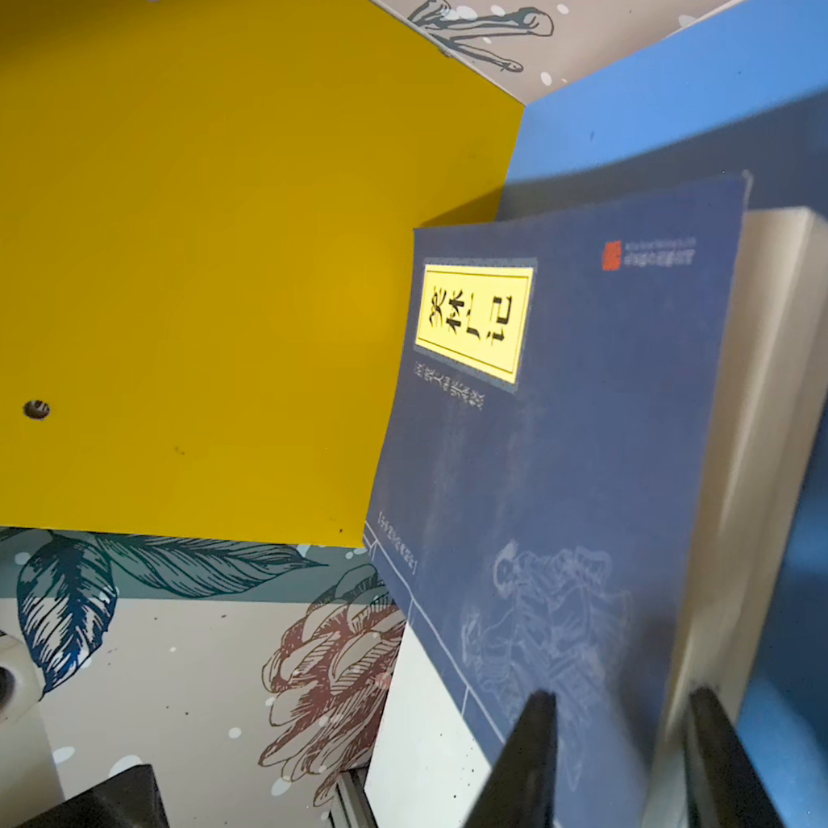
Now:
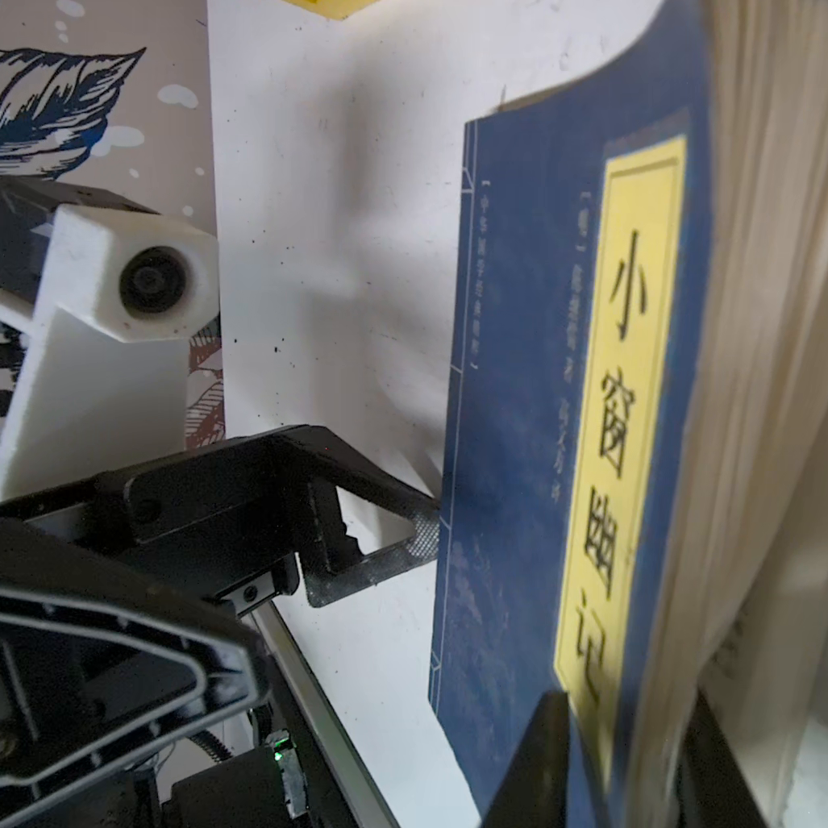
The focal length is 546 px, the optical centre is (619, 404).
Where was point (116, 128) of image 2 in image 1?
hidden
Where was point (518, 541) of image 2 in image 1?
out of view
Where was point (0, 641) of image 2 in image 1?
out of view
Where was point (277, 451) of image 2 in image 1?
moved
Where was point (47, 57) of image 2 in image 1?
hidden
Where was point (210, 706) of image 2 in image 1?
moved
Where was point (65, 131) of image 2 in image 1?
hidden
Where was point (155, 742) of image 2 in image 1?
out of view
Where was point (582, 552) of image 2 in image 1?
out of view
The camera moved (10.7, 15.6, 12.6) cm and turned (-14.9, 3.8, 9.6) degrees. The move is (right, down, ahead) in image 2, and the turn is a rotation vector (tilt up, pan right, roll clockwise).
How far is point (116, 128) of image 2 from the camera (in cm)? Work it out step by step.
In image 1: hidden, so can't triangulate
Estimated depth ≈ 45.8 cm
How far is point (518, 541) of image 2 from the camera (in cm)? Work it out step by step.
In image 1: out of view, so can't triangulate
Estimated depth ≈ 13.1 cm
